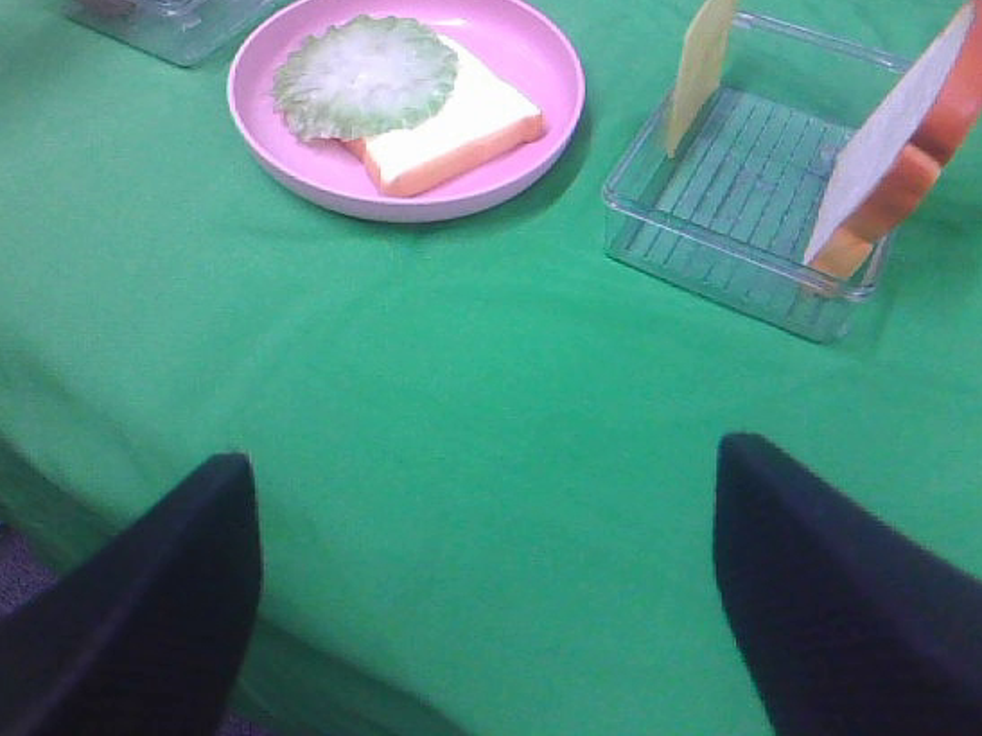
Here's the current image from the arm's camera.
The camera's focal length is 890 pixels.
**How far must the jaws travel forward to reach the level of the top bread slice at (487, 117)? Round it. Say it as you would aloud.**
Forty-one centimetres

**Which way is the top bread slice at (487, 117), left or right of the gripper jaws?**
Right

